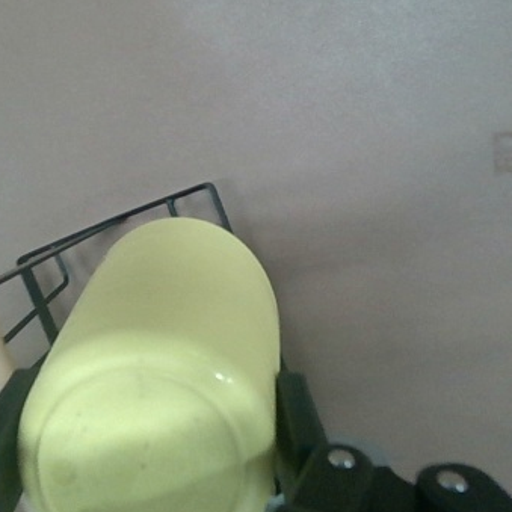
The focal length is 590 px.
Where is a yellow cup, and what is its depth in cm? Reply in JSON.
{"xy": [148, 419], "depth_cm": 12.4}
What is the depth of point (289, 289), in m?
0.344
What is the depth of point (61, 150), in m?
0.358
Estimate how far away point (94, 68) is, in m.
0.350
